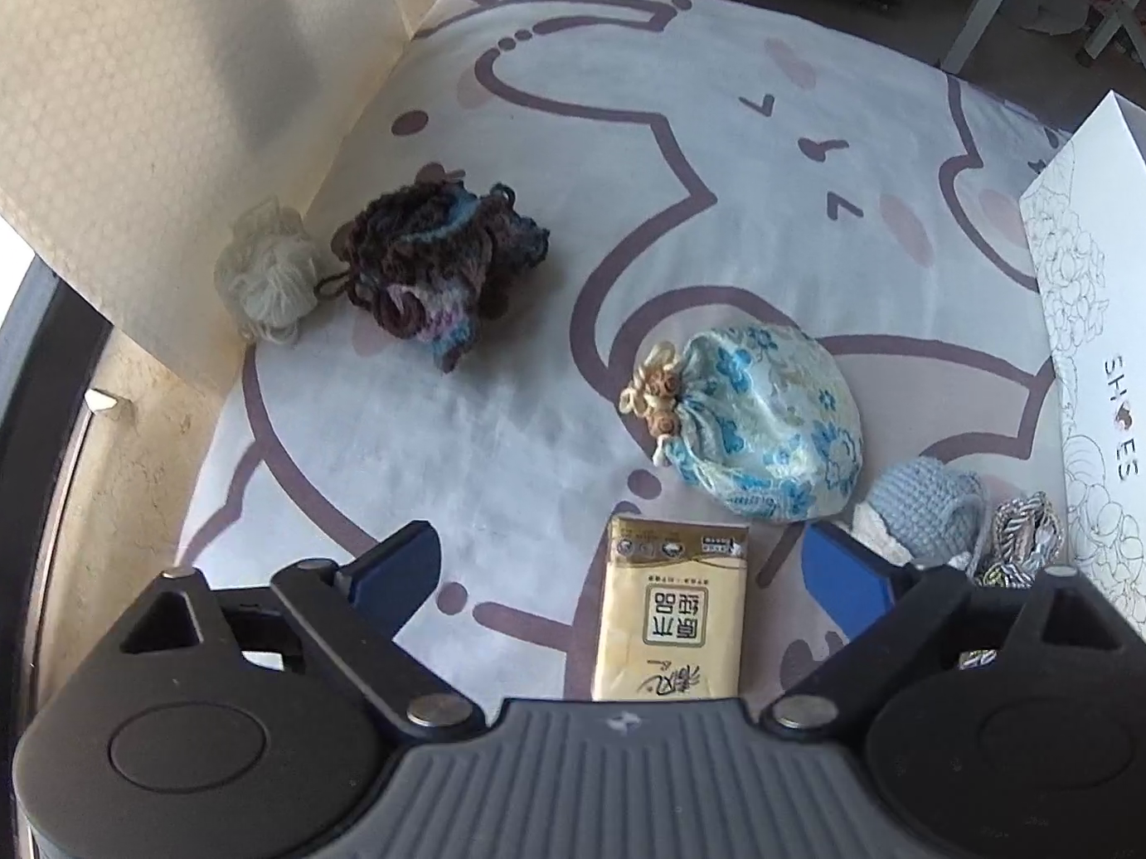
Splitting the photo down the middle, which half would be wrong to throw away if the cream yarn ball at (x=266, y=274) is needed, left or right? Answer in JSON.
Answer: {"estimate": "left"}
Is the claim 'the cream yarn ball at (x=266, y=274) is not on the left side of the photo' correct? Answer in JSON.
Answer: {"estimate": "no"}
